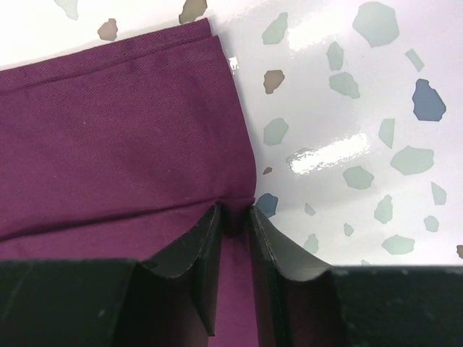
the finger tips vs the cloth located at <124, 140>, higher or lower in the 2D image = lower
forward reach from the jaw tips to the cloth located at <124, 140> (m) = 0.020
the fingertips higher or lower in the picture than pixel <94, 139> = lower
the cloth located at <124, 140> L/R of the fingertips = left
